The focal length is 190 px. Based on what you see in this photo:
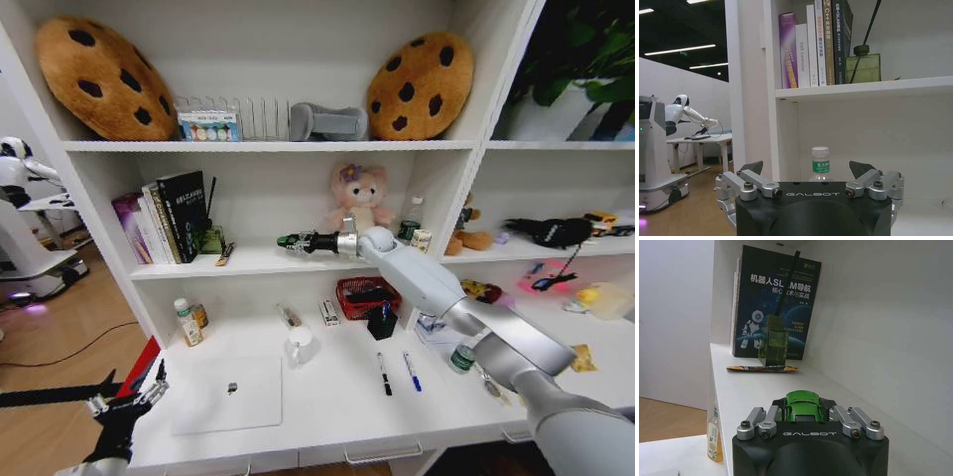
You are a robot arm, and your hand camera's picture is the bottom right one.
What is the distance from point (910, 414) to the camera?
263 millimetres

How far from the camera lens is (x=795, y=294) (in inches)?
19.18

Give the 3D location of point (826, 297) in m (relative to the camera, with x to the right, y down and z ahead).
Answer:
(0.072, -0.140, 0.454)

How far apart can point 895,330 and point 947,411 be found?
0.408 ft

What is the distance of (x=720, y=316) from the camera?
59.6cm

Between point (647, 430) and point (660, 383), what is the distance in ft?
1.771

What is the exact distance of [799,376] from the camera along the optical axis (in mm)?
418

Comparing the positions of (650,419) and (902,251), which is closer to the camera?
(902,251)

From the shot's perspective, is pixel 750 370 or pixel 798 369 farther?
pixel 798 369

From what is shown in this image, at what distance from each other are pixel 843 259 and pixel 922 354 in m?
0.256

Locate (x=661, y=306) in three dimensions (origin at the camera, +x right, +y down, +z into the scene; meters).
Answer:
(-1.320, -0.509, 1.883)

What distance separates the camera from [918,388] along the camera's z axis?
255mm

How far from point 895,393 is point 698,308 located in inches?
80.23

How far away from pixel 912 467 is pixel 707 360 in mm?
2010

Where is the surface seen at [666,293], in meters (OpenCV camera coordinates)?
(-1.251, -0.628, 1.861)

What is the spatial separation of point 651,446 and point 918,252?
825mm

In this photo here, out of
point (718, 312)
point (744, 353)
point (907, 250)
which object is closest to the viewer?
point (907, 250)

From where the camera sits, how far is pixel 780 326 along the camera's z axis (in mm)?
447

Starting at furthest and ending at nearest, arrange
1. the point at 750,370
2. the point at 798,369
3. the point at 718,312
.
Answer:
1. the point at 718,312
2. the point at 798,369
3. the point at 750,370

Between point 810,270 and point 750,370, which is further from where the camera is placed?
point 810,270

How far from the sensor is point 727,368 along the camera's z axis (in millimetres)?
385

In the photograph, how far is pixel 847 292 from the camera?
388 mm

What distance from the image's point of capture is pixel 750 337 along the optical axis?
0.488m
